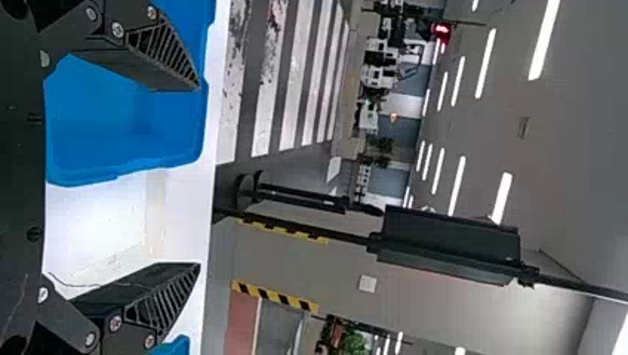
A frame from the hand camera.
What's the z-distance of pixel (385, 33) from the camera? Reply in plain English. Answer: Close to 8.79m.
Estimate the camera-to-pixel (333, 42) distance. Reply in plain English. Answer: Estimated at 5.17m.
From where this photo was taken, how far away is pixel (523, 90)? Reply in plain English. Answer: Maybe 4.12m.
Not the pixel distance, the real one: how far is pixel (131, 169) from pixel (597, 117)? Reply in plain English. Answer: roughly 3.39m
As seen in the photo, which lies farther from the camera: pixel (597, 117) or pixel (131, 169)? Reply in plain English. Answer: Pixel (597, 117) is more distant.
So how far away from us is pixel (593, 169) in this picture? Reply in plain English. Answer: Looks like 2.52m.
